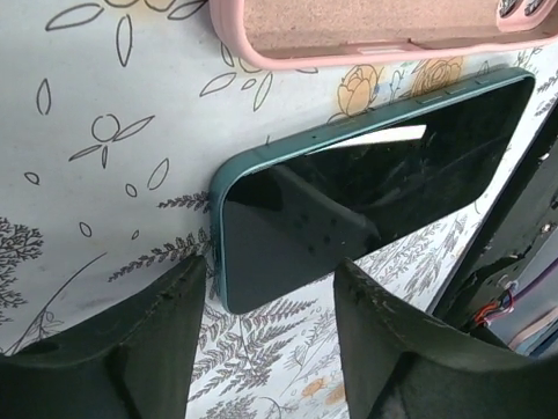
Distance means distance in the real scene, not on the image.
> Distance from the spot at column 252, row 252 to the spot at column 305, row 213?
2.2 centimeters
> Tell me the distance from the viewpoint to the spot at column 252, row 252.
15.2 centimeters
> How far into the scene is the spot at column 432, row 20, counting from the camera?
13.6 centimeters
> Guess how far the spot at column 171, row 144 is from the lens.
11.5 centimeters
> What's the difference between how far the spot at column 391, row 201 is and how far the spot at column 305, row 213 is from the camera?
2.8 centimeters
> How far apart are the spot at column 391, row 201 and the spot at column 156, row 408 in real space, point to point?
12.4 centimeters
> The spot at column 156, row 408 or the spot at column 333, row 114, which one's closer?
The spot at column 156, row 408
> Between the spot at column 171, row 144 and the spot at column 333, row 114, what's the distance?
5.5 centimeters
